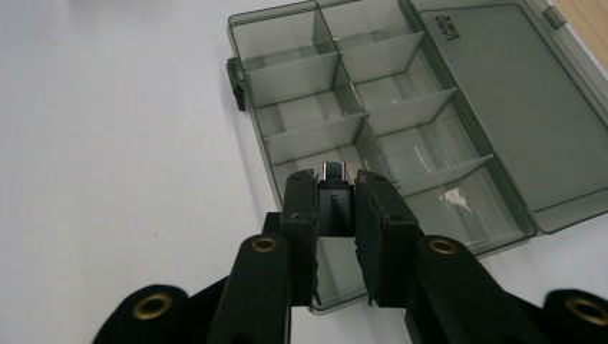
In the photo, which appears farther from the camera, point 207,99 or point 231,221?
point 207,99

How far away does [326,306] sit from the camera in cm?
15.1

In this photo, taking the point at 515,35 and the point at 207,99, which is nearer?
the point at 207,99

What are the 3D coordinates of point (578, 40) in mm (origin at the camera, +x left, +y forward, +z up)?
(-232, 262, 111)

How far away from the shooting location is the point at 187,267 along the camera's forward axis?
0.643 feet

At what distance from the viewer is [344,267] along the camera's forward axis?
19.6 centimetres

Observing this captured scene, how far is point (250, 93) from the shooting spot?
7.57 inches

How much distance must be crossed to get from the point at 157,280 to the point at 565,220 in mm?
258

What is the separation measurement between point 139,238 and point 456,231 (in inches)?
8.20

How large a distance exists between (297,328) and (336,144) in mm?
120

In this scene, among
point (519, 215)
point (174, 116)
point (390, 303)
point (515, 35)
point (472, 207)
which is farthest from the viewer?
point (515, 35)

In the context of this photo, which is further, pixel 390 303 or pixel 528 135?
pixel 528 135

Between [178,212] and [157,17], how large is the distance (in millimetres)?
178

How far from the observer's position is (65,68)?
24.8cm

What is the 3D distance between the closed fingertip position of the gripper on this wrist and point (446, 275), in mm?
59

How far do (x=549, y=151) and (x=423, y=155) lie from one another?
3.66 inches

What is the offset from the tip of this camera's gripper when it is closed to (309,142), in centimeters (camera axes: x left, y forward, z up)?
(0.5, 9.1, 2.5)

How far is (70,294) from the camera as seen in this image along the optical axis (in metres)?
0.189

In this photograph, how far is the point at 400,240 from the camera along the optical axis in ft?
0.228

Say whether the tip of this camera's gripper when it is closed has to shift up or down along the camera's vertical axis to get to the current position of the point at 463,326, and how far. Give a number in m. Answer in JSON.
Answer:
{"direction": "down", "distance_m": 0.017}

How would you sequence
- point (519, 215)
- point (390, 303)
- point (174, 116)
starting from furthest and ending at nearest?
1. point (174, 116)
2. point (519, 215)
3. point (390, 303)

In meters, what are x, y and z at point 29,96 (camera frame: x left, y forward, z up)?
(0.211, 0.239, 0.058)

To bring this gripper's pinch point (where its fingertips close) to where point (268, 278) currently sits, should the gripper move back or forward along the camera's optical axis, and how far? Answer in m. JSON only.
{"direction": "back", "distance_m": 0.056}

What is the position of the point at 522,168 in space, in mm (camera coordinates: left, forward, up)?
(-156, 221, 2)

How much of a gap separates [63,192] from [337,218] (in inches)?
8.33

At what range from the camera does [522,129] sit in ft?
0.762

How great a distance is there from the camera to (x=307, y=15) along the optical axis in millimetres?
225
